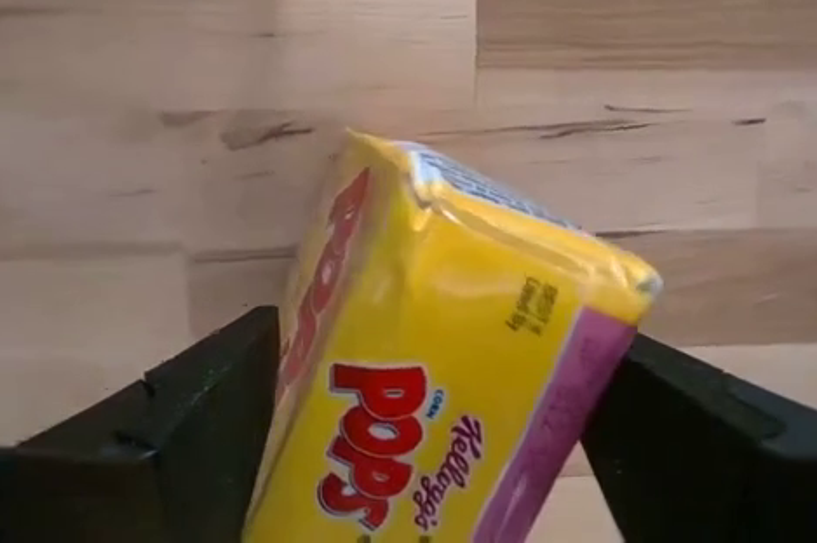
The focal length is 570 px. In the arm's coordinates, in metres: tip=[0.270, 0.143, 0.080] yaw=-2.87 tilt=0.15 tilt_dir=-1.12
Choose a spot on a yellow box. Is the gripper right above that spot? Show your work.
Yellow box: pixel (465, 307)
Spot straight below the gripper: (421, 327)
Offset right in the image ≈ 0.004 m
Offset up in the image ≈ 0.015 m
Image right, in the arm's axes = (cos(yaw), sin(yaw)) = (cos(-2.87), sin(-2.87)) = (-0.963, -0.268)
Image up, in the arm's axes = (-sin(yaw), cos(yaw)) = (0.268, -0.963)
Move = offset right × image right + offset up × image up = 0.004 × (-0.963, -0.268) + 0.015 × (0.268, -0.963) = (0.000, -0.016) m
New position = tip + move = (0.270, 0.143) + (0.000, -0.016) = (0.270, 0.127) m
Distance to move = √(0.000² + (-0.016)²) = 0.016 m
Lined up (within 0.02 m)? 0.016 < 0.02, so yes
